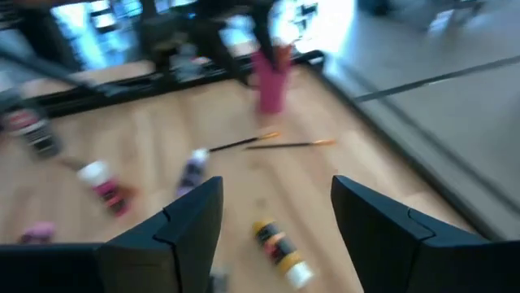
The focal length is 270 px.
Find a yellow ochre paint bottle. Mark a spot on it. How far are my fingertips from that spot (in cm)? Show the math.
Where the fingertips would meet: pixel (284, 189), depth: about 10.9 cm
Yellow ochre paint bottle: pixel (280, 251), depth: about 34.4 cm
Forward = object depth - fingertip depth = 34.4 - 10.9 = 23.5 cm
Right of the fingertips: about 1.8 cm
Down from the fingertips: about 12.1 cm
Straight-line distance = sqrt(forward^2 + right^2 + down^2) = sqrt(23.5^2 + 1.8^2 + 12.1^2) = 26.5 cm
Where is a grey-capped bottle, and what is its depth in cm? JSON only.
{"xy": [24, 119], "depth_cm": 43.3}
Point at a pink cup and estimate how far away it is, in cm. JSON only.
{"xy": [270, 101], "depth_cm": 56.0}
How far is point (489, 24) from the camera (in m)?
2.905
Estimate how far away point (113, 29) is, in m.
2.538
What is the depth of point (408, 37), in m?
2.735
